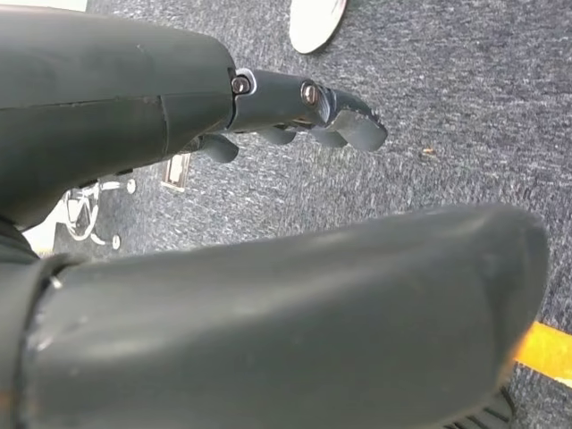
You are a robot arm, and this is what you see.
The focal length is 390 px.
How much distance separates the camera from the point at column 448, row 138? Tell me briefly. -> 0.549m from the camera.
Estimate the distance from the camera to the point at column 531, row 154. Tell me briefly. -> Looks like 0.485m.
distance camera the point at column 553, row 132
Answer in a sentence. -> It's roughly 0.471m from the lens.
